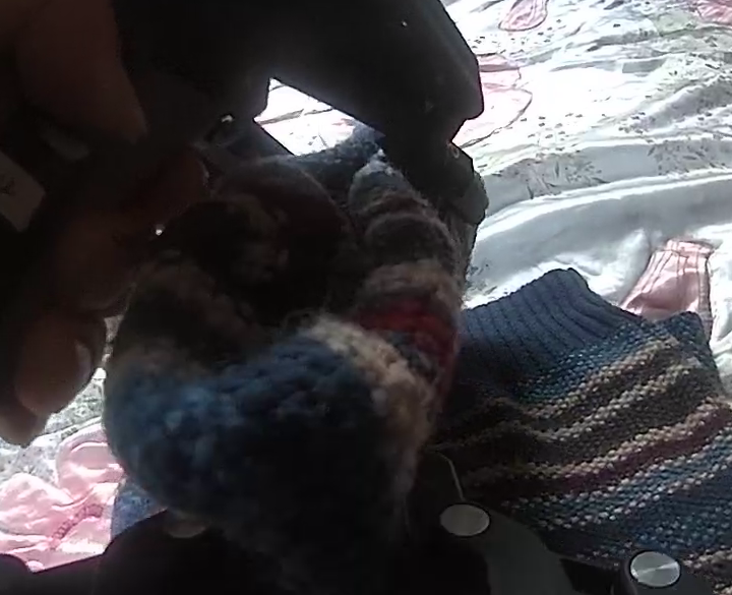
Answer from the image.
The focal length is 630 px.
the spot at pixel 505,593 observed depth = 7 cm.
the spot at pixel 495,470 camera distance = 26 cm.
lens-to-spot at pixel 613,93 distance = 50 cm.
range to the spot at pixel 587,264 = 37 cm.
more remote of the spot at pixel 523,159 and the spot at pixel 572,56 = The spot at pixel 572,56.
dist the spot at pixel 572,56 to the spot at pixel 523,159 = 22 cm.
